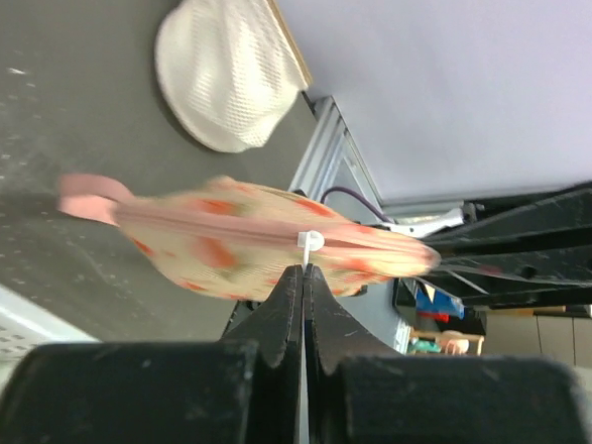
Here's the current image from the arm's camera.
- point (9,283) camera depth: 28.2 cm
- range delta point (296,15) minus point (106,52): 24.6 cm
- point (100,60) depth value: 34.8 cm
- point (78,309) camera distance: 32.1 cm
- point (250,222) range from camera: 16.3 cm
- point (320,65) camera range: 65.9 cm
- estimated 3D distance, point (78,309) to point (100,60): 21.6 cm
